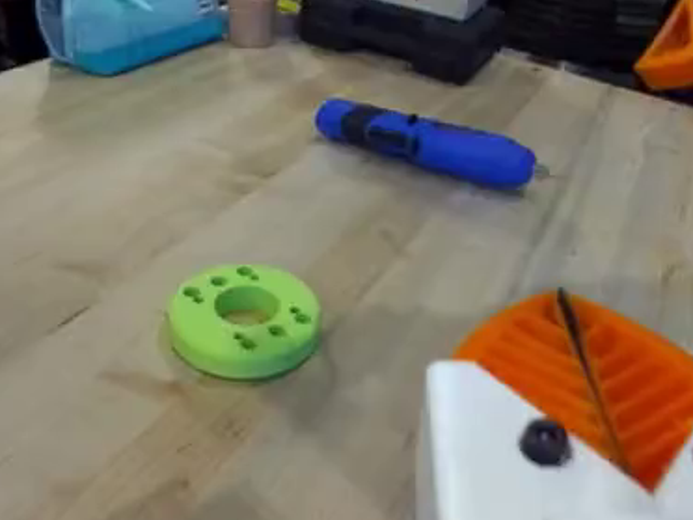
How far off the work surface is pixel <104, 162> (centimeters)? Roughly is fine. It's 0 cm up.
